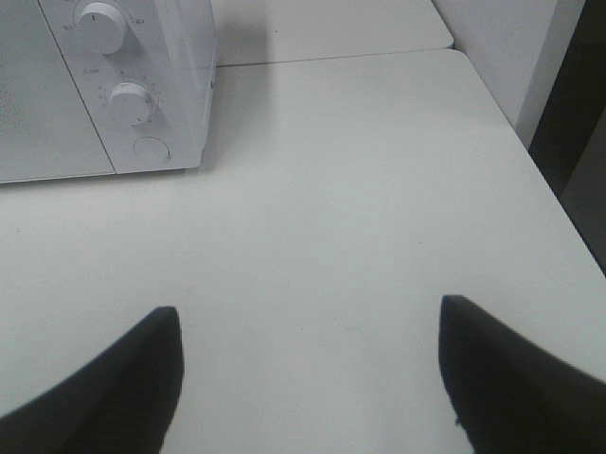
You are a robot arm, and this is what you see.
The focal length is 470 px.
Figure out if the end effector must move up or down in its own image frame to point at the round door button located at (x=101, y=24).
The gripper should go up.

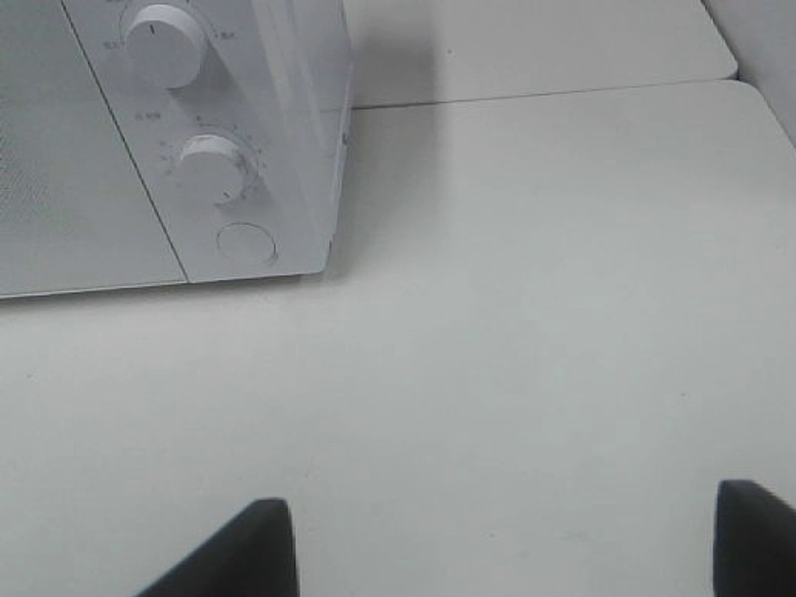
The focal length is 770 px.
Figure out if the end effector must move up or down in its own image frame to point at the round door button located at (x=165, y=39).
The gripper should go up.

